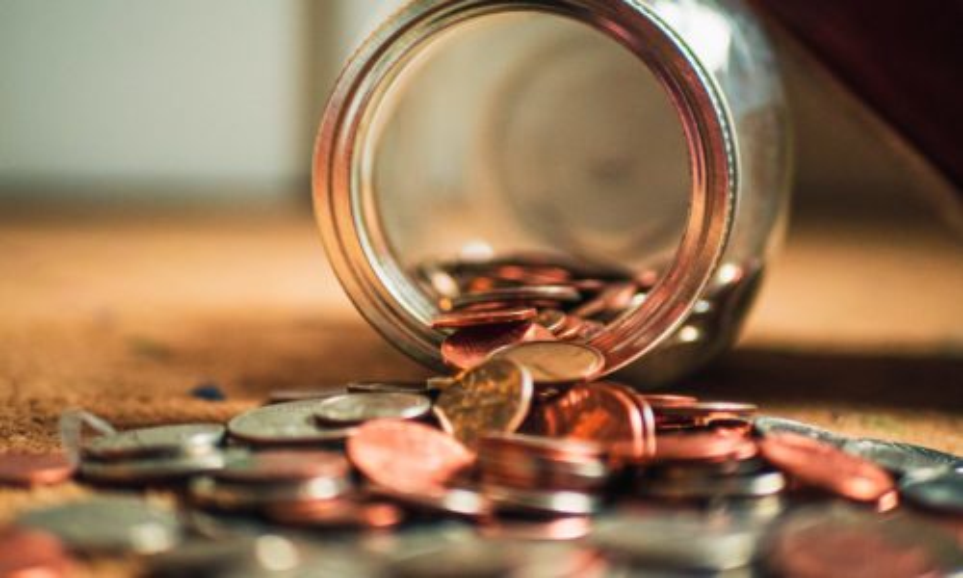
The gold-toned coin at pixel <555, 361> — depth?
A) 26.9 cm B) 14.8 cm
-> A)
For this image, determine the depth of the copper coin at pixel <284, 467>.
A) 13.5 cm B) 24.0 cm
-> B)
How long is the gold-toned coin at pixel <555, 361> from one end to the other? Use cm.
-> 1.8 cm.
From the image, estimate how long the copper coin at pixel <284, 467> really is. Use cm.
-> 1.9 cm.
